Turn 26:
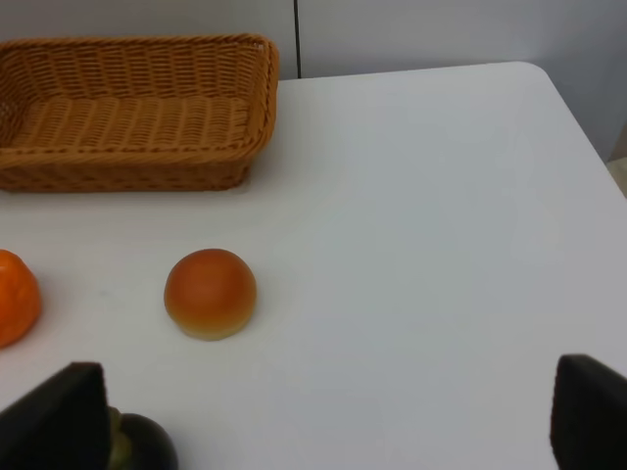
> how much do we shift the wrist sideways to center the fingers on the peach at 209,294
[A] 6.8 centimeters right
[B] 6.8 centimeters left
B
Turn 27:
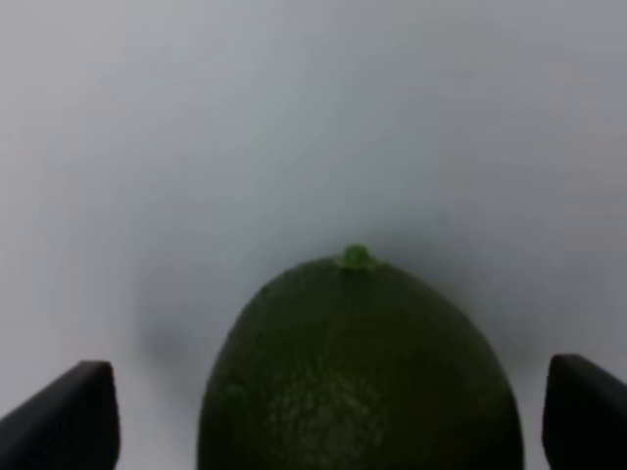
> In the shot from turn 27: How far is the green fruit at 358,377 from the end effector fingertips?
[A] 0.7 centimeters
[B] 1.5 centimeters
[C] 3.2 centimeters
C
